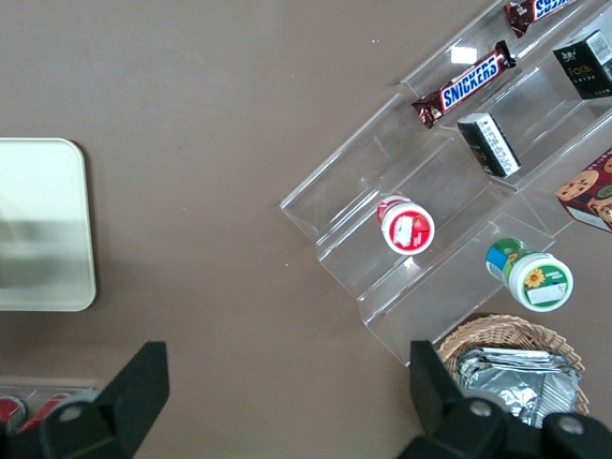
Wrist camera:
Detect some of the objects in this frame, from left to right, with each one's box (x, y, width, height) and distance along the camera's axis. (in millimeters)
red and white container: [377, 195, 58, 60], 410 mm
chocolate bar: [413, 41, 103, 88], 514 mm
wicker basket: [438, 315, 150, 100], 610 mm

